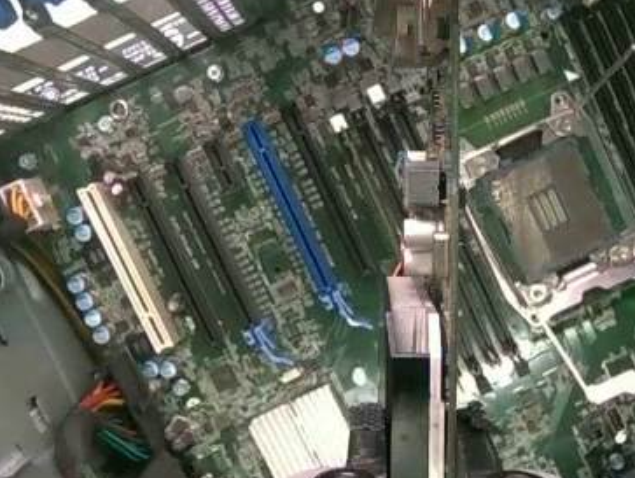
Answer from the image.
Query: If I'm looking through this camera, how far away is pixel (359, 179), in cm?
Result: 33.7 centimeters
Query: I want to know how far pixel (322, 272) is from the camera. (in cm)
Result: 33.3 centimeters
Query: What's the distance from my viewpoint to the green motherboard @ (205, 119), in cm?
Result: 34.1 centimeters
